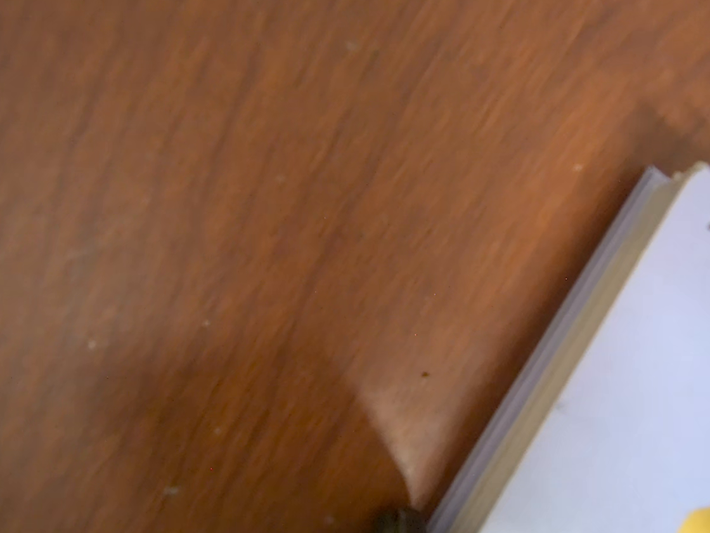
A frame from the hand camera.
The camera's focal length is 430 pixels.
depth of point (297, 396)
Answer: 7.7 centimetres
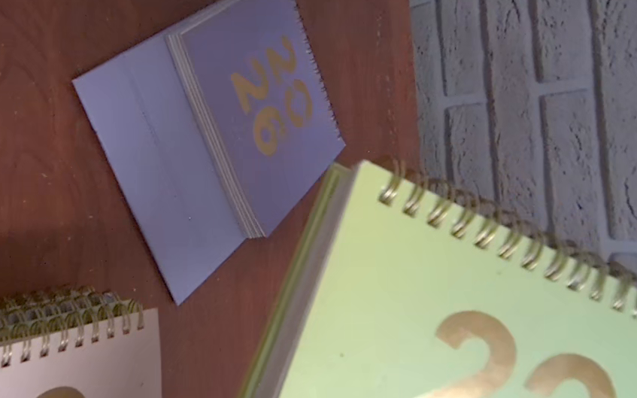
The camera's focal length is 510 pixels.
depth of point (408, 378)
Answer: 16.6 centimetres
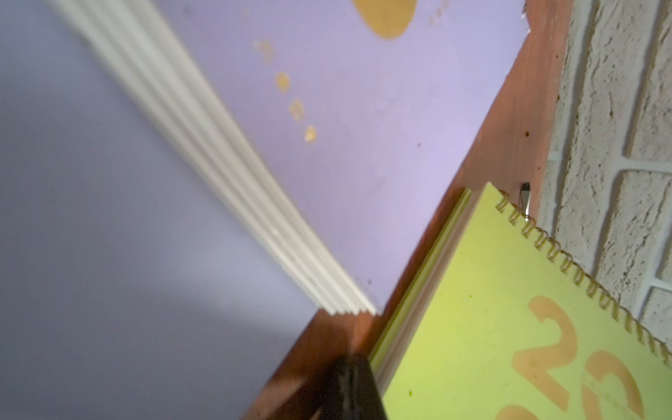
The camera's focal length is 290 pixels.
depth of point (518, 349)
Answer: 11.1 centimetres
